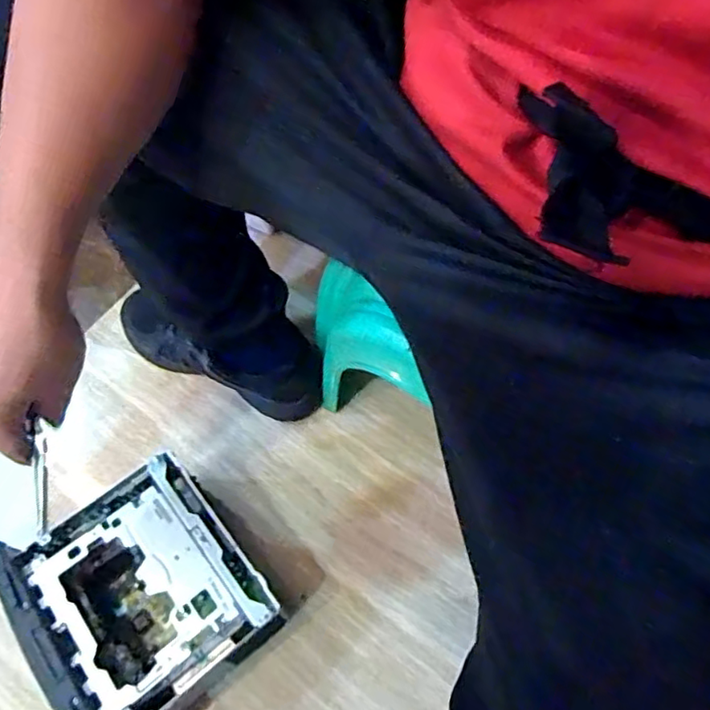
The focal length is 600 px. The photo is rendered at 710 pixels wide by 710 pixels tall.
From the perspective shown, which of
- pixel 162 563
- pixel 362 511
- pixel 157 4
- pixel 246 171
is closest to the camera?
pixel 157 4

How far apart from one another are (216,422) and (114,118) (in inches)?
15.98

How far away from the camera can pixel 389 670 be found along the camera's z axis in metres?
0.582

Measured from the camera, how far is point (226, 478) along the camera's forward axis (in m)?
0.659

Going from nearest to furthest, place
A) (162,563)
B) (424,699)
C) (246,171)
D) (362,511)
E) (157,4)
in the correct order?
(157,4), (246,171), (162,563), (424,699), (362,511)

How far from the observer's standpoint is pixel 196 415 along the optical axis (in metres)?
0.695

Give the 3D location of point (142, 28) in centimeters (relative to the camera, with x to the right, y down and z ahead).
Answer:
(-12.2, -18.6, 33.5)

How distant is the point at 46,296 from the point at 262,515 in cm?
36.3

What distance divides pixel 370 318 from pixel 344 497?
0.740ft

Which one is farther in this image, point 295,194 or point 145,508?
point 145,508

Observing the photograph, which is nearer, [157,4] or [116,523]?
[157,4]

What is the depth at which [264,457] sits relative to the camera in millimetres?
672

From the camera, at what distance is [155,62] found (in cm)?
34.8

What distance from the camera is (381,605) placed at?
1.983 ft

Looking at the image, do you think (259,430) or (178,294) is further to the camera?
(259,430)

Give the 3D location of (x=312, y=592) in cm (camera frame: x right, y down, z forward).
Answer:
(-4.3, 23.6, 60.8)

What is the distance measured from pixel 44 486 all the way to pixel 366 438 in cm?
35.4

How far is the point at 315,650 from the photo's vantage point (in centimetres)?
58.9

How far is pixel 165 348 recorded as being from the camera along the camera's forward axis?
66.5cm

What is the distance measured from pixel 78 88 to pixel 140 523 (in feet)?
1.183

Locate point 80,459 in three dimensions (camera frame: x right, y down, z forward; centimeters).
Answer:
(-30.2, 11.5, 65.8)

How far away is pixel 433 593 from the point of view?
60.7cm

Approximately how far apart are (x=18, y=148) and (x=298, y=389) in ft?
1.200
